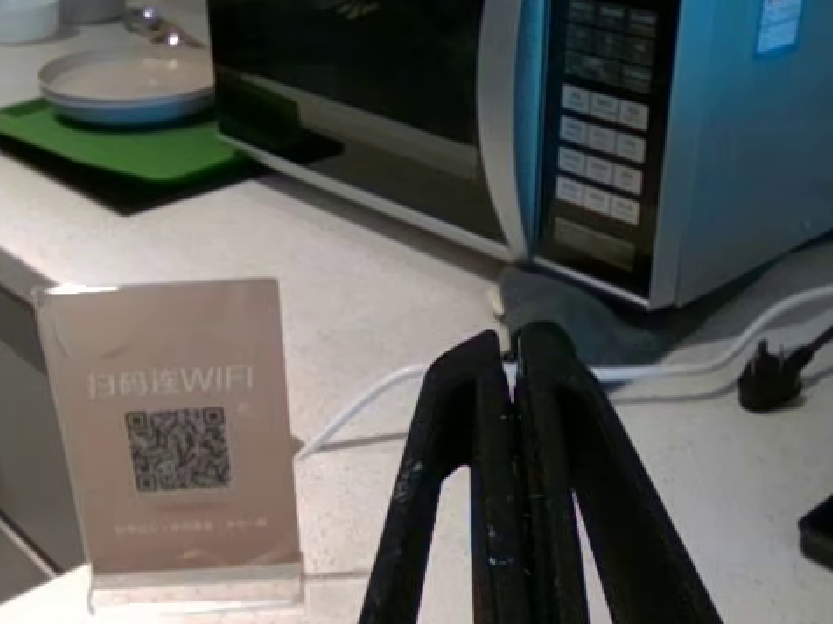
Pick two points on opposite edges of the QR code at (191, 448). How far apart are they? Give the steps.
Physical size ~ 4.3 cm
Edges: (132, 453), (228, 446)
Size in pixels = sqrt((228 - 132)**2 + (453 - 446)**2) = 96 px
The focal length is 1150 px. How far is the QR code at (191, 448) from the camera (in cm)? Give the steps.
Distance = focal length * physical size / size in pixels = 1150 * 4.3 / 96 = 51.5 cm
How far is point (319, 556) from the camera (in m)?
0.565
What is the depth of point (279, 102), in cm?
91.1
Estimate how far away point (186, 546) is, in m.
0.536
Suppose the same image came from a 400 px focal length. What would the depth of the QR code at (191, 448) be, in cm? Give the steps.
Distance = focal length * physical size / size in pixels = 400 * 4.3 / 96 = 17.9 cm
